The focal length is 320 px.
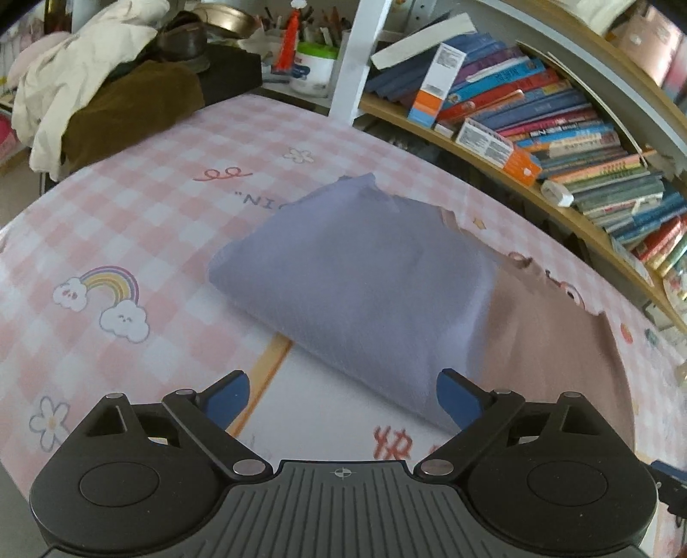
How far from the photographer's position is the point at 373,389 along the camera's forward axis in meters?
0.20

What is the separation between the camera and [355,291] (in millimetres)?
222

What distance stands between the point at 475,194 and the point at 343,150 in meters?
0.20

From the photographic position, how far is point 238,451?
0.06 metres

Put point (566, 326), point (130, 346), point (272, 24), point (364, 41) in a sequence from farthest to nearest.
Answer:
point (272, 24) > point (364, 41) > point (566, 326) > point (130, 346)

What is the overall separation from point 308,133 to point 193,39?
0.26m

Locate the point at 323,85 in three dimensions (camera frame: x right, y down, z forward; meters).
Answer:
(-0.039, -0.391, 0.501)

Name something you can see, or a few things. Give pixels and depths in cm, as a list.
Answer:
- folded garment (365, 292): 22.4 cm
- pink checked table mat (142, 206): 25.7 cm

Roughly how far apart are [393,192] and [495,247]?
0.470 feet

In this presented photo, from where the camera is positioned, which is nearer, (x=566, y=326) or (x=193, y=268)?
(x=193, y=268)

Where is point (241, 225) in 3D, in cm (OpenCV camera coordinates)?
(-9.2, -6.3, 27.3)

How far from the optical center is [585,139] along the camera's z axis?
14.84 inches

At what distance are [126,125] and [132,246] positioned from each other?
0.20m

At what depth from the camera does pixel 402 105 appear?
499 millimetres

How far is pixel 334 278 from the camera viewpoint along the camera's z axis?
22.4 cm

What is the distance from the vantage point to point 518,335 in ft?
0.82

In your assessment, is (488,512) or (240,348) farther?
(240,348)

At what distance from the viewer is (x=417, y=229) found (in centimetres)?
29.5
